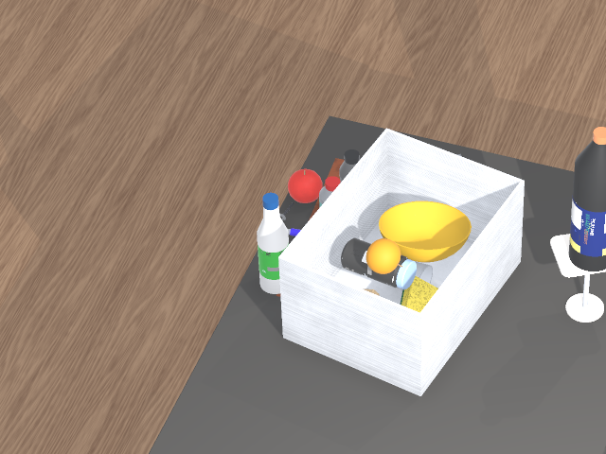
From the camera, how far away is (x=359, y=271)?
4511mm

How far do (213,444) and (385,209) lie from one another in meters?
0.671

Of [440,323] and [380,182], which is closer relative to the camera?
[440,323]

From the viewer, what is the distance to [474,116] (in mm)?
6094

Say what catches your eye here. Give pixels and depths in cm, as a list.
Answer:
- bottle (271, 244): 452.8 cm
- jar (360, 266): 450.0 cm

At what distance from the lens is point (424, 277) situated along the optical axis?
4614 millimetres

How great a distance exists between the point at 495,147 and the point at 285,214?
4.467 feet

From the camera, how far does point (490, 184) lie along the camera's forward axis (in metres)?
4.560

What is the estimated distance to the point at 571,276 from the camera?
4421 mm

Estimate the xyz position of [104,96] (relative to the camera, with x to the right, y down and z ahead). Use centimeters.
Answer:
(-51.4, -34.0, 619.5)

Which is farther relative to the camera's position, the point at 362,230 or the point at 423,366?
the point at 362,230

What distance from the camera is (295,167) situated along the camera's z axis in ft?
19.625

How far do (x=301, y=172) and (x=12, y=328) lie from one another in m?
1.147

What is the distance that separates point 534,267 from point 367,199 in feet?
1.151

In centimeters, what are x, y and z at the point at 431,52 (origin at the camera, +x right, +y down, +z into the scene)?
(33.7, -45.9, 627.5)

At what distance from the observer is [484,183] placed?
4569mm

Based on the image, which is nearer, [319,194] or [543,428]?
[543,428]

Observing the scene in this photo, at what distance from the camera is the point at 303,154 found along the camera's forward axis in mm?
6015
